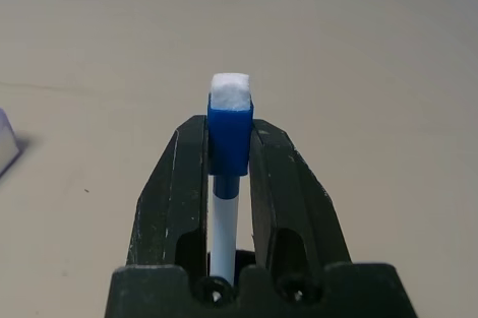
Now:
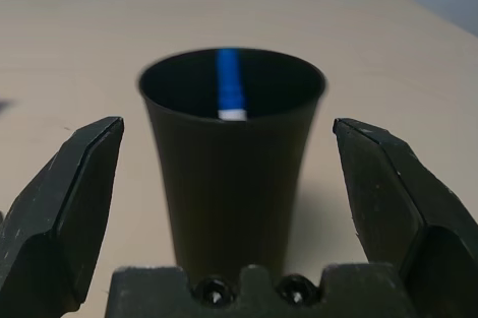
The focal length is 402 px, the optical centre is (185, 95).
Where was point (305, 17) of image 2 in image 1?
[356, 22]
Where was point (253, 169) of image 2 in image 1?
out of view
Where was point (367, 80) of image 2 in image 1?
[412, 147]
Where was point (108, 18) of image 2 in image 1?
[140, 5]
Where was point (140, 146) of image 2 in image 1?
hidden
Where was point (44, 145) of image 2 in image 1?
[62, 217]
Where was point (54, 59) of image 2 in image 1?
[80, 72]
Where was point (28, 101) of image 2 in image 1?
[51, 141]
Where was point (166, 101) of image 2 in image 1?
hidden
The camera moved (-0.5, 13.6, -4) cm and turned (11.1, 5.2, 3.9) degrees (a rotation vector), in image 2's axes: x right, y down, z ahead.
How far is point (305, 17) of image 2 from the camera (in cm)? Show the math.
Same point in image 1: (356, 22)
Lens distortion: small
Without the rotation = (356, 22) rotated by (-11.1, -5.2, -3.9) degrees = (309, 92)
Disparity in y = 92 − 17 = 75 px
Pixels from centre = 92 − 95 = -3 px
Depth = (focal length × move down − pixels from centre × move ahead) / disparity = (402 × 13.6 − (-3) × (-4)) / 75 = (5467.2 − 12) / 75 = 5455.2 / 75 = 72.7 cm
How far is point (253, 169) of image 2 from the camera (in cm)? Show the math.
Same point in image 1: out of view, so can't triangulate
Depth by eye ≈ 16.0 cm
